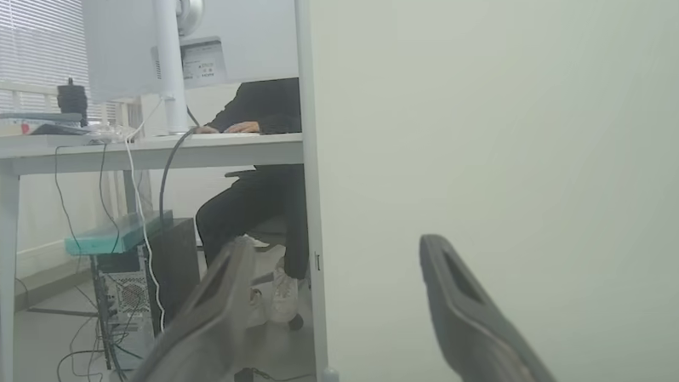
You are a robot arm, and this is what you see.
Question: Need depth of the point at (335, 197) from the camera. Roughly is fine. Say it as you would aloud.
Answer: Eight hundred seventy millimetres

Question: For this image, is the camera closer to the point at (530, 124) or not, when compared with the point at (356, 300)? Return a boolean.
Answer: True

Question: Which one is more distant from the lens: the point at (220, 306) or the point at (329, 9)?
Answer: The point at (329, 9)

Question: Is the camera more than 2000 millimetres away from the point at (649, 223)? Return a boolean.
Answer: False

